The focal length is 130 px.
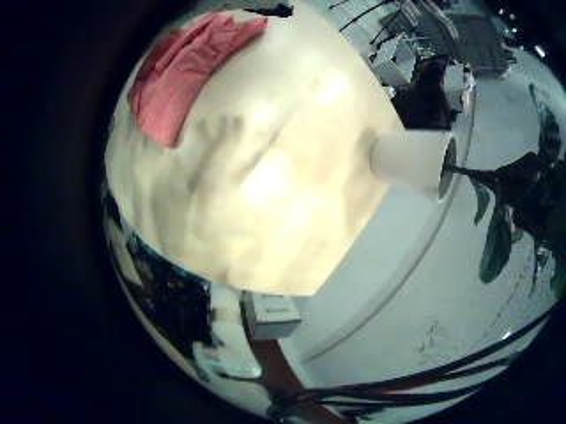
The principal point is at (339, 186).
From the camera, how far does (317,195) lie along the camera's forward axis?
339 millimetres

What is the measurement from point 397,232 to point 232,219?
2.809 feet

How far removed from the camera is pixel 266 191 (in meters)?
0.27

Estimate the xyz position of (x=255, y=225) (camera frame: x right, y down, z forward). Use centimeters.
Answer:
(-19.6, 9.0, 27.2)

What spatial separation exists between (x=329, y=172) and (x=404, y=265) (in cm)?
73.1

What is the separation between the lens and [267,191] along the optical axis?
0.27 m

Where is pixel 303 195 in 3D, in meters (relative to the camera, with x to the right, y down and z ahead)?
(-0.089, 0.021, 0.318)

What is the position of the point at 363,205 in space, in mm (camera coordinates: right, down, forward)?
(82, 65, 445)

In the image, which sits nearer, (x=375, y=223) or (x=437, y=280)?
(x=437, y=280)

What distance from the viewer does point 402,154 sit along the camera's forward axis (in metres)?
0.30

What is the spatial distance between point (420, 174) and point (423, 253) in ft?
2.08

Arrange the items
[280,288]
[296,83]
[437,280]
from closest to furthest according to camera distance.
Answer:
1. [296,83]
2. [280,288]
3. [437,280]

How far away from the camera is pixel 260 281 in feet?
1.02

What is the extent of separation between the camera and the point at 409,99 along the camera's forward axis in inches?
34.15

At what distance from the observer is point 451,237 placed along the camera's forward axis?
56.4 centimetres

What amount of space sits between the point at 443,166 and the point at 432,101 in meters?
0.86

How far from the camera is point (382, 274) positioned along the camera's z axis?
716 mm

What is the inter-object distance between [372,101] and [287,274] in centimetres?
59.5

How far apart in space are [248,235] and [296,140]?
25.1cm

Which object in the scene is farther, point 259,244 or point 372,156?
point 372,156

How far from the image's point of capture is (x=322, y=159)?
320 millimetres

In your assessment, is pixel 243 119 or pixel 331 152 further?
pixel 331 152

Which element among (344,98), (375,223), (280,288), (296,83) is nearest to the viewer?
(296,83)
